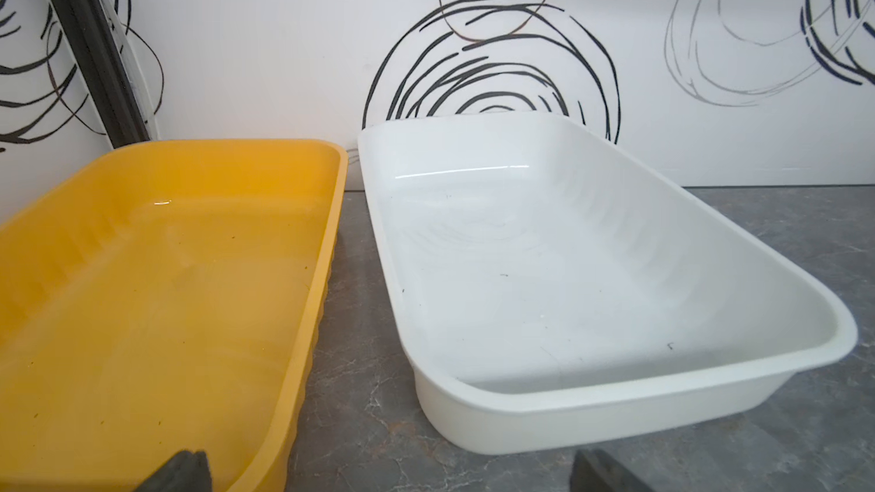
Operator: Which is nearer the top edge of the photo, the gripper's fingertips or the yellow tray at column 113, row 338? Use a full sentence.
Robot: The yellow tray at column 113, row 338 is closer to the top edge than the gripper's fingertips.
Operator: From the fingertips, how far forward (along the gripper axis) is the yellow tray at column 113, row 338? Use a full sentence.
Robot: Looking down the gripper's axis, the fingertips are behind the yellow tray by 0.172m.
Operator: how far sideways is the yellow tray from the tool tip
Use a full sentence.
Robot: The arm's lateral step to align the jaws with the yellow tray is 0.207m left.
